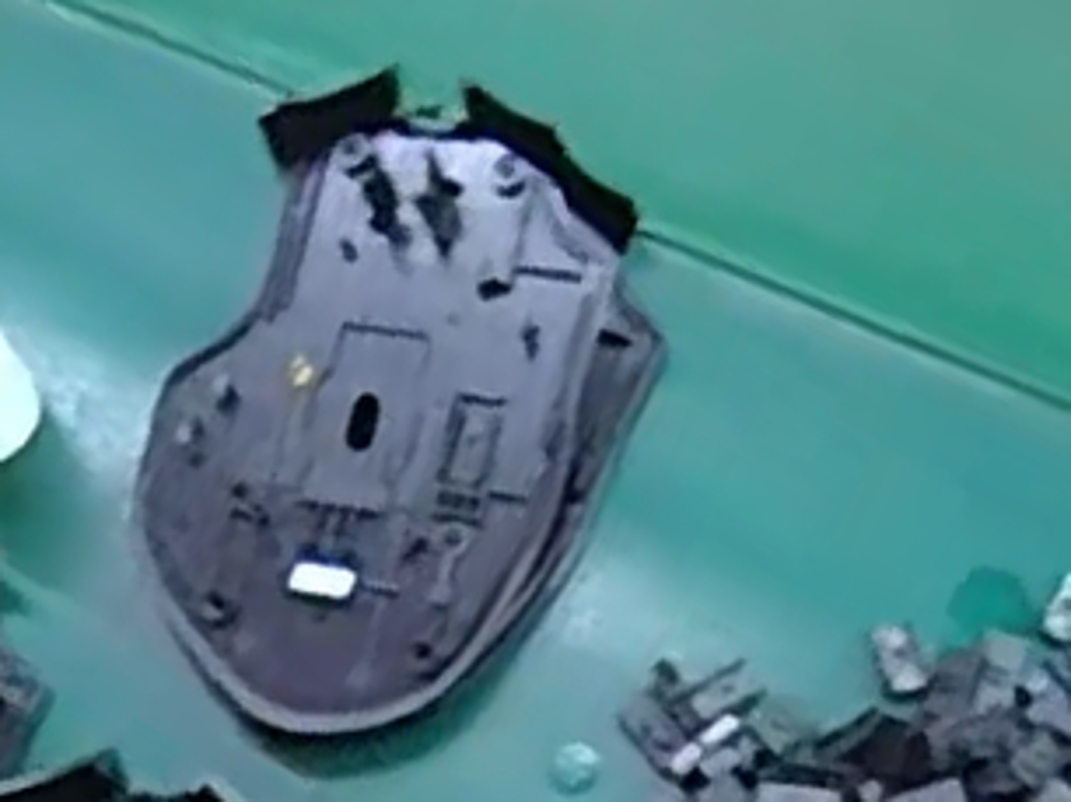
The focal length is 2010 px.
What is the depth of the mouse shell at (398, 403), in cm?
37.0
